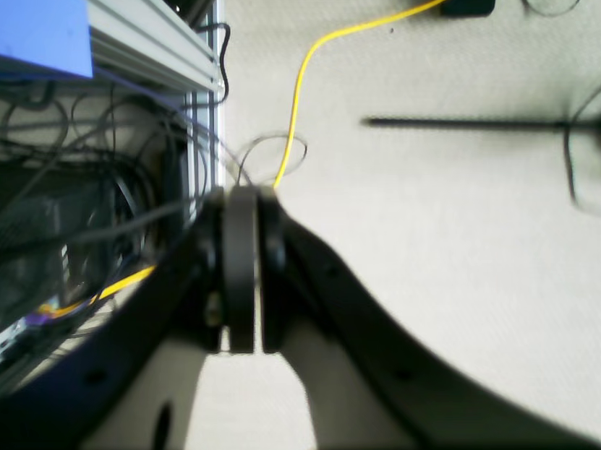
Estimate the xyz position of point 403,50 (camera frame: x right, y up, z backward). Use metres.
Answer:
(0.154, 0.267, -0.639)

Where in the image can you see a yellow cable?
(299,83)

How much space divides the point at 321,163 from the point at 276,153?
0.252 ft

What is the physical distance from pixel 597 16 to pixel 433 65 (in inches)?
9.66

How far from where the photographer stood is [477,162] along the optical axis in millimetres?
680

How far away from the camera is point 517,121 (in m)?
0.67

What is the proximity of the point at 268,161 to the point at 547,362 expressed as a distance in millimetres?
621

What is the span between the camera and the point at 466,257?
72.1cm

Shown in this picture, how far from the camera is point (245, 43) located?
0.62m

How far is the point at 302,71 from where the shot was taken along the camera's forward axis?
0.64 metres

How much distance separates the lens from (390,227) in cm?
70.5

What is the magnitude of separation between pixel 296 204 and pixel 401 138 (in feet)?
0.65

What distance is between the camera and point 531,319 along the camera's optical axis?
0.75m

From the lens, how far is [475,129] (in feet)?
2.19

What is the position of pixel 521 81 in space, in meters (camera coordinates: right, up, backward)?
(0.340, 0.222, -0.668)
